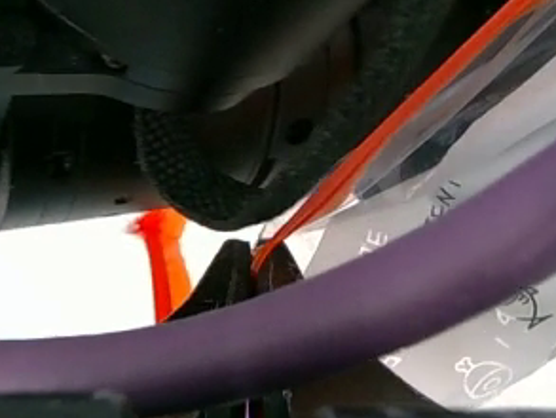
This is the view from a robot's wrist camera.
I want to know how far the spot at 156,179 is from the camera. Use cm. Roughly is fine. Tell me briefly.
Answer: Somewhere near 14 centimetres.
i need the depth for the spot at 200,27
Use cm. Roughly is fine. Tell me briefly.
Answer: Looks like 9 centimetres.
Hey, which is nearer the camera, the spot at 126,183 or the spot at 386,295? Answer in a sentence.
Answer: The spot at 386,295 is in front.
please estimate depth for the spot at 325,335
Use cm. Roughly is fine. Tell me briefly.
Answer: 7 centimetres from the camera.
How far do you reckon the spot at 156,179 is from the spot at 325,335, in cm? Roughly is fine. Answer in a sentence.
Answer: That's roughly 8 centimetres.
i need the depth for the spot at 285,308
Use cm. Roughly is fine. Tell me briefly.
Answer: Looks like 7 centimetres.
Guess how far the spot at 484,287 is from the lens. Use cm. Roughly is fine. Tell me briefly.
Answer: About 6 centimetres from the camera.
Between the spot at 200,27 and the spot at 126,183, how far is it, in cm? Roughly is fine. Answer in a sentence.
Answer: My estimate is 6 centimetres.
